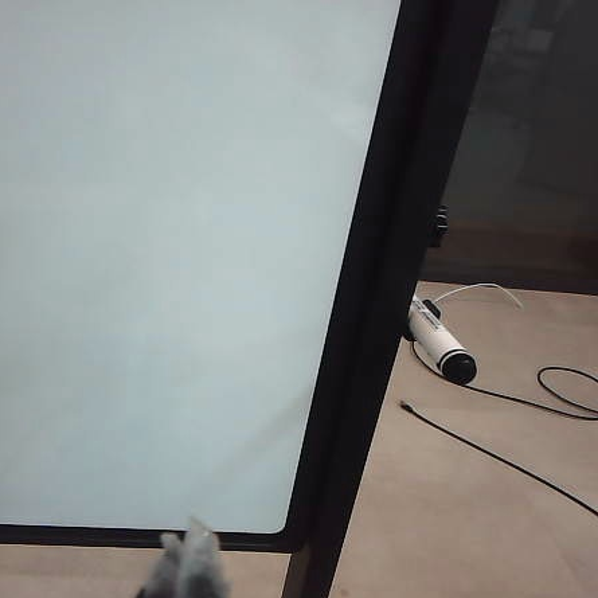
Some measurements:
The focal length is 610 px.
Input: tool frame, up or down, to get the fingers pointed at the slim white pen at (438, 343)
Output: down
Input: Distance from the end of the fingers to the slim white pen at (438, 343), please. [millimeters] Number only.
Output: 216
